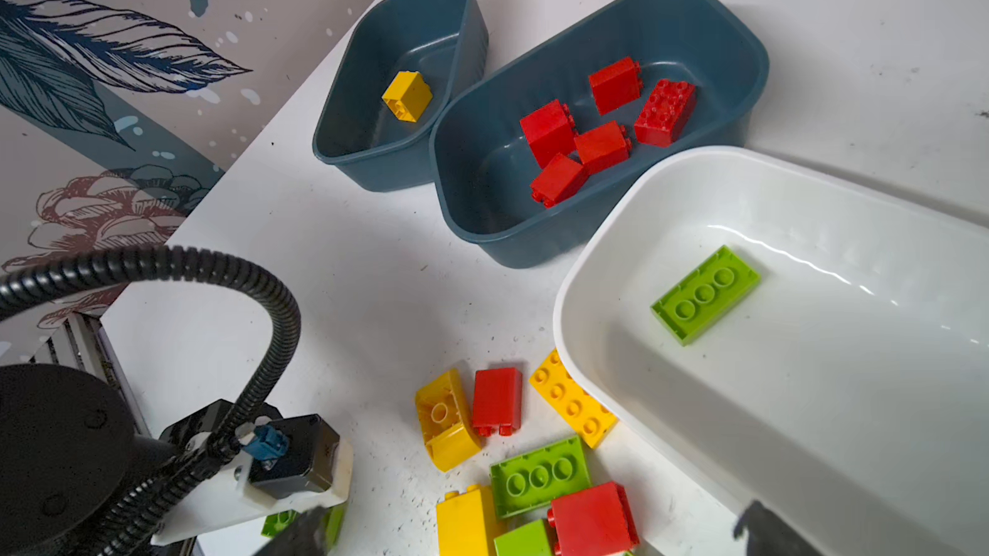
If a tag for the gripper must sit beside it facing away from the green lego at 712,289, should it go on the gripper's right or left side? left
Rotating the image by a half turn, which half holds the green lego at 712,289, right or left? left
